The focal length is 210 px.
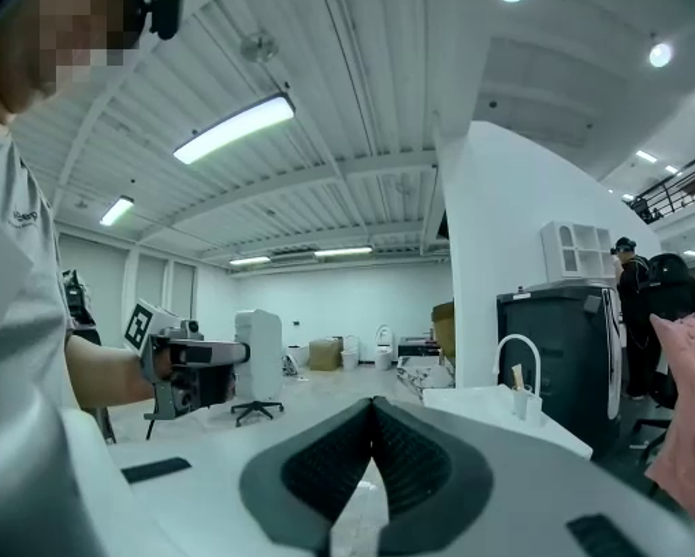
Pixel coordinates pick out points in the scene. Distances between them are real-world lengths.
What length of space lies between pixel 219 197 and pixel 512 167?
3.954m

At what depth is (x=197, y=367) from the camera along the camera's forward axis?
8.31 inches

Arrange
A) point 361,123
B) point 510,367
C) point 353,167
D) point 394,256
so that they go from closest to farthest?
point 510,367, point 361,123, point 353,167, point 394,256

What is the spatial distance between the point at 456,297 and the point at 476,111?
2836mm

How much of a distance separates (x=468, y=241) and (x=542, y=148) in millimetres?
2699

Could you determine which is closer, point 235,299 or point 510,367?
point 510,367

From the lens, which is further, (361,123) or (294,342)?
(294,342)

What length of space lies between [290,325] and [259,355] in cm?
511.0

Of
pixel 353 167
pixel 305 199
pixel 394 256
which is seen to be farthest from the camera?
pixel 394 256

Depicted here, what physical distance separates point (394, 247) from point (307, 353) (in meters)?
3.139

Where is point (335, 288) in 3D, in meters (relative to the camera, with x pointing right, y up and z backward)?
(-0.281, -0.227, -4.939)

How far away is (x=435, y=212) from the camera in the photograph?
2.703 m

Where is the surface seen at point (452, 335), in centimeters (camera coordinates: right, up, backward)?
(118.0, -64.9, -209.4)

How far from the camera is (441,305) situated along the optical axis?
218.3cm

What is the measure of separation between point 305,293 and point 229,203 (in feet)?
9.658

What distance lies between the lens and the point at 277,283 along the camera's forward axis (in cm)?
531.5

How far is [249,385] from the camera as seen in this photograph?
0.232 metres

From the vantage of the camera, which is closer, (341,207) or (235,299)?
(341,207)

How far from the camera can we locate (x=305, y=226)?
3791 mm

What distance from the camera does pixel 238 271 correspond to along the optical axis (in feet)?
17.840

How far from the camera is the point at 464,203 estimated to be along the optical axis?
1.308 m

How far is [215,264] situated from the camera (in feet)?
16.650

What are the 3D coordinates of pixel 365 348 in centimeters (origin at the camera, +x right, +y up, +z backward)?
(40.8, -161.6, -459.5)
